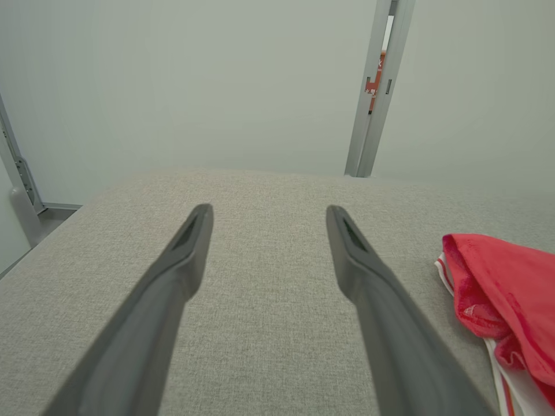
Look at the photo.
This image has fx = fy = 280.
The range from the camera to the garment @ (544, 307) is 22 cm.
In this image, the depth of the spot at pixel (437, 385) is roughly 6 cm.
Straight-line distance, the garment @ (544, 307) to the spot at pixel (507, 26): 71 cm.
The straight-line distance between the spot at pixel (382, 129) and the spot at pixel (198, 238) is 77 cm.
